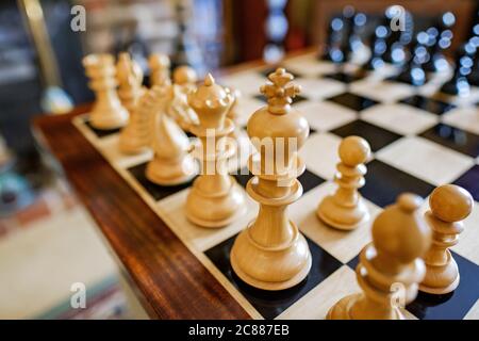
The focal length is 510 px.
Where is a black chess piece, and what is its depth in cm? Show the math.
Location: (440, 43)
Endpoints: (433, 71), (447, 12)
Span in pixels = sqrt((447 - 433)**2 + (71 - 12)**2) = 61 px
True span ~ 5.5 cm
Distance = focal length * true span / span in pixels = 510 * 5.5 / 61 = 46.0 cm
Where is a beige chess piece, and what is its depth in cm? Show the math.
Location: (275, 192)
Endpoints: (268, 288), (281, 68)
Span in pixels = sqrt((281 - 268)**2 + (288 - 68)**2) = 220 px
True span ~ 10.1 cm
Distance = focal length * true span / span in pixels = 510 * 10.1 / 220 = 23.4 cm
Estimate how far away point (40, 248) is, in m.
0.624
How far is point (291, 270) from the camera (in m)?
0.243
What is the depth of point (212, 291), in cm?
24.4
